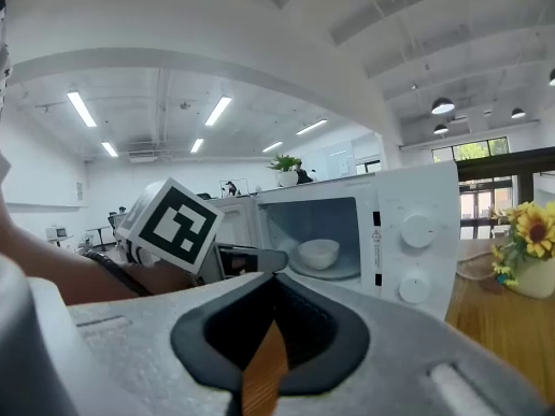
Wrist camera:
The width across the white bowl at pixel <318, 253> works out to 9.3 cm.
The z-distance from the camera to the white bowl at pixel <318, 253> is 37.7 cm.
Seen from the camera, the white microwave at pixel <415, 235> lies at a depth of 14.6 cm.
